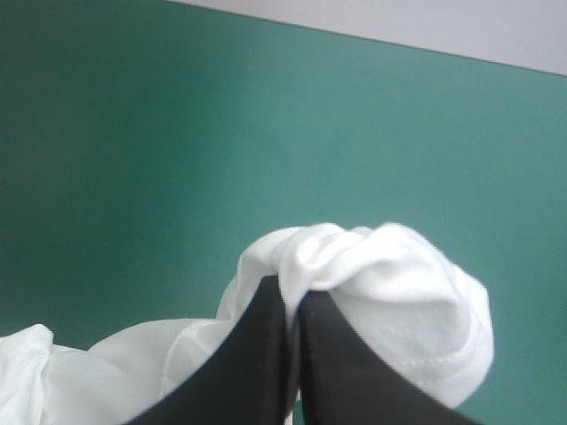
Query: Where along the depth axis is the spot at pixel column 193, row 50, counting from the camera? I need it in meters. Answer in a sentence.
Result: From the lens, the spot at pixel column 193, row 50 is about 0.523 meters away.
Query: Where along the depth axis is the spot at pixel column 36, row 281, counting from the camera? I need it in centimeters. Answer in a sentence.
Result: The depth of the spot at pixel column 36, row 281 is 38.5 centimeters.
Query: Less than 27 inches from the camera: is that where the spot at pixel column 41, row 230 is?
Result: yes
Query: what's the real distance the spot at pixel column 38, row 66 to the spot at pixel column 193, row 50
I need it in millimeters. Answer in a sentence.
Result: Between the spot at pixel column 38, row 66 and the spot at pixel column 193, row 50, the distance is 173 millimeters.
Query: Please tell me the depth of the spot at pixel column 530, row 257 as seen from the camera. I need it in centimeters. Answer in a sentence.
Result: In this image, the depth of the spot at pixel column 530, row 257 is roughly 42.7 centimeters.
